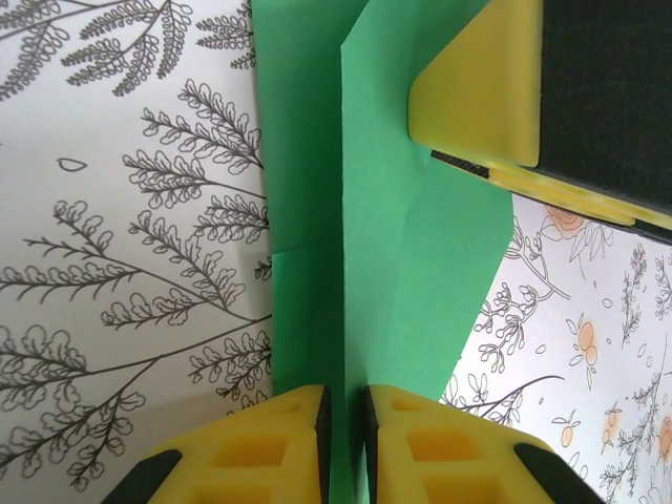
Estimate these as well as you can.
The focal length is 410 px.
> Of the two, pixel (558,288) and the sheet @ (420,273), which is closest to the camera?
the sheet @ (420,273)
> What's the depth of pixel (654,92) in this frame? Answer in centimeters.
6.4 cm
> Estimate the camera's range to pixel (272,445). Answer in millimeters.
71 mm
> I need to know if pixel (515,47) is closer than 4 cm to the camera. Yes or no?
no
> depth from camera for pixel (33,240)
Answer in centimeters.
7.1 cm
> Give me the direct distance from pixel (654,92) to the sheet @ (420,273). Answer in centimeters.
6.8 cm
